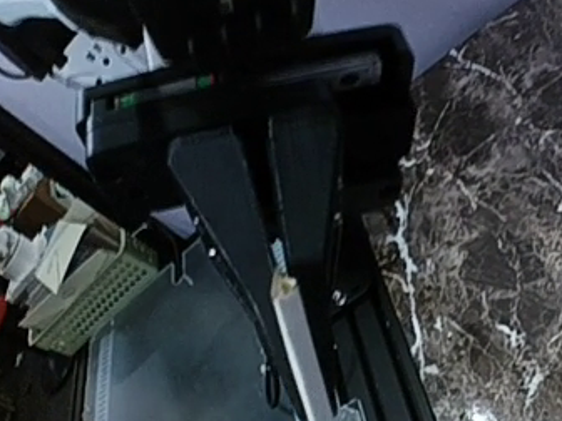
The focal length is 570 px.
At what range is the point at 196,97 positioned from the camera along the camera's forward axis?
0.519 ft

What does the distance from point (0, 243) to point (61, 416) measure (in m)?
1.647

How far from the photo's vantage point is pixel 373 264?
558 mm

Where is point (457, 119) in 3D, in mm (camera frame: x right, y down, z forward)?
(188, -99, 590)

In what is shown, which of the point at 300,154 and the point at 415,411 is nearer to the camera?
the point at 300,154

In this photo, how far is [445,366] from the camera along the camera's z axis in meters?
0.431

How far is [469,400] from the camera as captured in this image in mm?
398

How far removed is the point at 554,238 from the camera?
1.385 ft

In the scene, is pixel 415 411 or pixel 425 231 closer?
pixel 415 411

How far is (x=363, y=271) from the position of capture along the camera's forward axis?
0.560 meters

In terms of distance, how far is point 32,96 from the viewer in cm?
69.3

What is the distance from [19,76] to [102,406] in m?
0.467

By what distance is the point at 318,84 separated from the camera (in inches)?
6.21

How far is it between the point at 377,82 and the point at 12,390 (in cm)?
370.0

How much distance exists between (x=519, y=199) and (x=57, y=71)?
16.44 inches

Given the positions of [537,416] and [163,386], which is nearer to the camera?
[537,416]

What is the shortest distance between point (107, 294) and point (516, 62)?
0.671 meters

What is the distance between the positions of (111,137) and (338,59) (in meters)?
0.069

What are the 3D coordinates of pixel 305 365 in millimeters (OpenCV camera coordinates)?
(5, 36, 132)

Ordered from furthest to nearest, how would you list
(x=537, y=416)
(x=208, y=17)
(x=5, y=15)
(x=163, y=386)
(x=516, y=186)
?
(x=163, y=386), (x=516, y=186), (x=5, y=15), (x=537, y=416), (x=208, y=17)

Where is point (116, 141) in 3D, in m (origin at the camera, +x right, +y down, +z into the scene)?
(-0.046, -0.019, 0.156)

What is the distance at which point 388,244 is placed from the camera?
0.558 m

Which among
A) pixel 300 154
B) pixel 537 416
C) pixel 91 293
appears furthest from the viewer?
pixel 91 293
